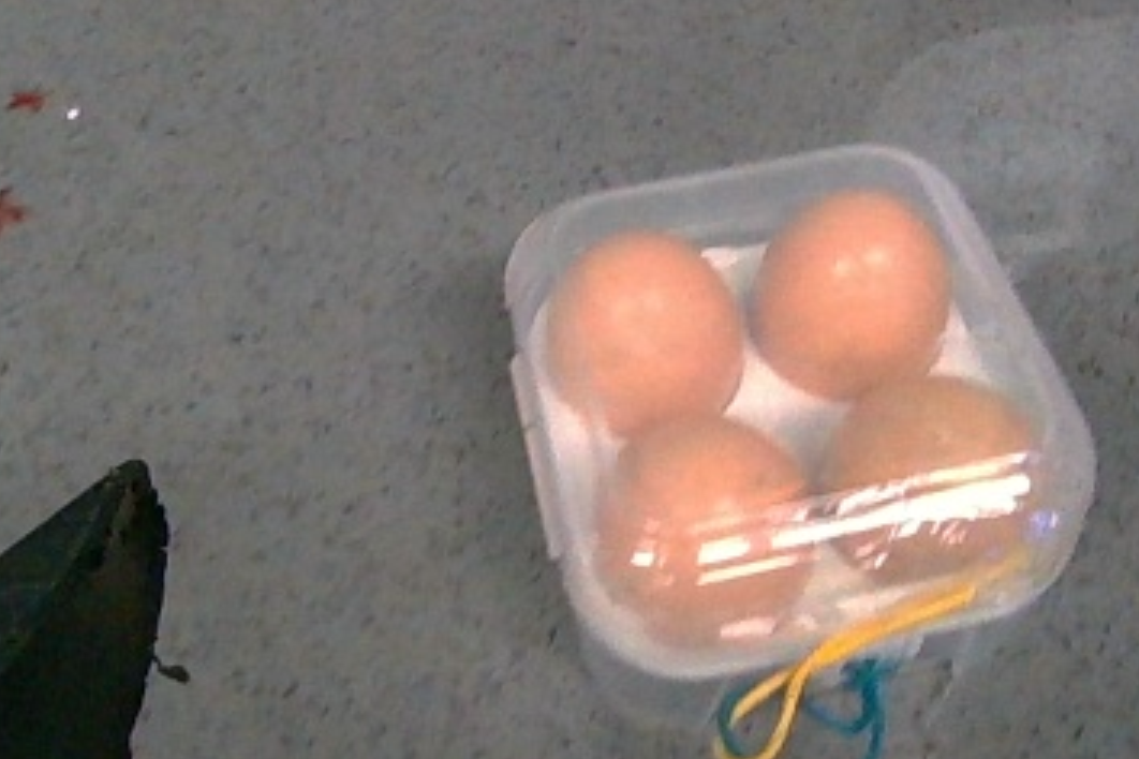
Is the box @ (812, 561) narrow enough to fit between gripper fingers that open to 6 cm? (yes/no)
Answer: No
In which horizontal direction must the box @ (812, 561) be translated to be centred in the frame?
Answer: left
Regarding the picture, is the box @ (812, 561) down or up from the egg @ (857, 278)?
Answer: down
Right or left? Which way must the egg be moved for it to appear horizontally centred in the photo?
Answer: left
